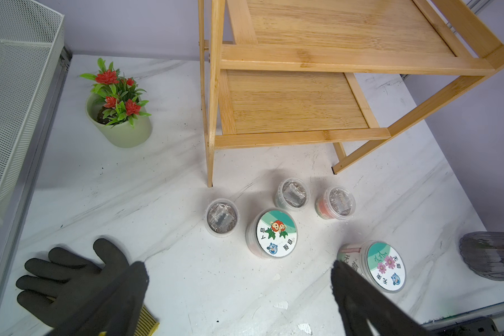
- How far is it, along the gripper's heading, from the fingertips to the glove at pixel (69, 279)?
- Still 14.3cm.
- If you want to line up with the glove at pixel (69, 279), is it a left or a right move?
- The glove at pixel (69, 279)? left.
